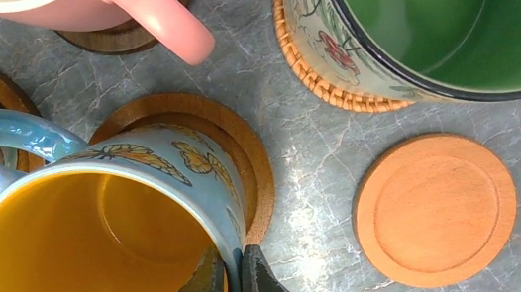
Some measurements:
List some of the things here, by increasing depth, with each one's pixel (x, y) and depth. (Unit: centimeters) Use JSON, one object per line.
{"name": "round wooden coaster", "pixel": [208, 117], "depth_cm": 22.6}
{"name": "round wooden coaster", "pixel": [436, 210], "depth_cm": 24.0}

